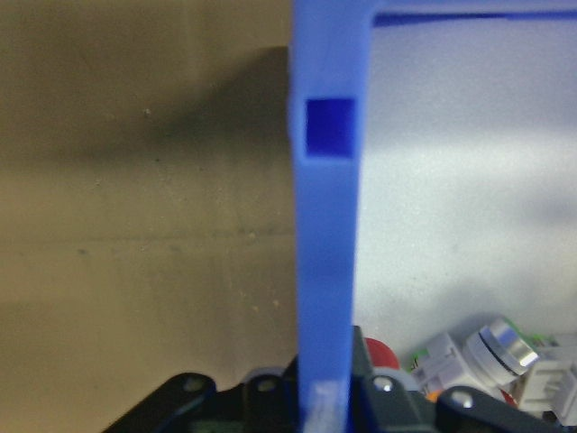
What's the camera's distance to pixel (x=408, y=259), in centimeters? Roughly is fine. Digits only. 21
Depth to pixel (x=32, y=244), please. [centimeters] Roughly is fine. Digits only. 26
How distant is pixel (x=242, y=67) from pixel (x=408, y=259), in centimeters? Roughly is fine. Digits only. 13
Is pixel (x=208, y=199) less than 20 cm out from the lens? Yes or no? no
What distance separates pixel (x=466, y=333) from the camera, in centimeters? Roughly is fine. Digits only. 23
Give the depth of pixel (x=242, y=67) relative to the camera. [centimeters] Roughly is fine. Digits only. 22
